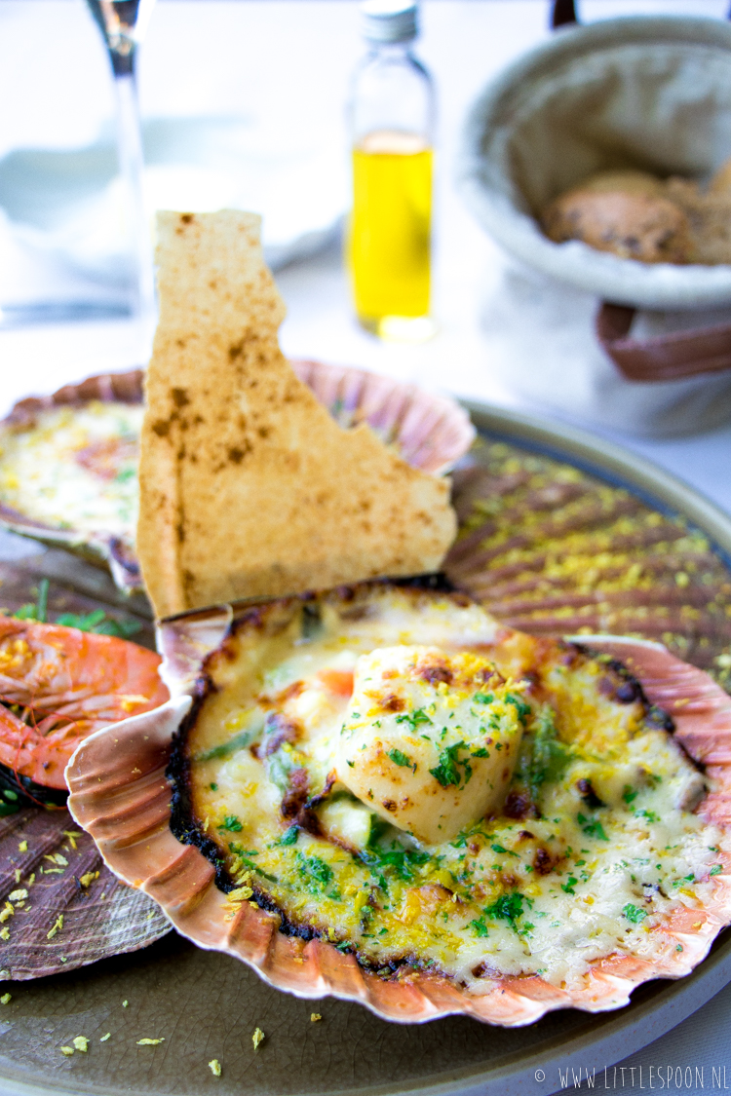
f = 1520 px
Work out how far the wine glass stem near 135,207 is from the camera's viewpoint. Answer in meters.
That's 0.488 meters.

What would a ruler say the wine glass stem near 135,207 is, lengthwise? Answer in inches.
around 3.7 inches

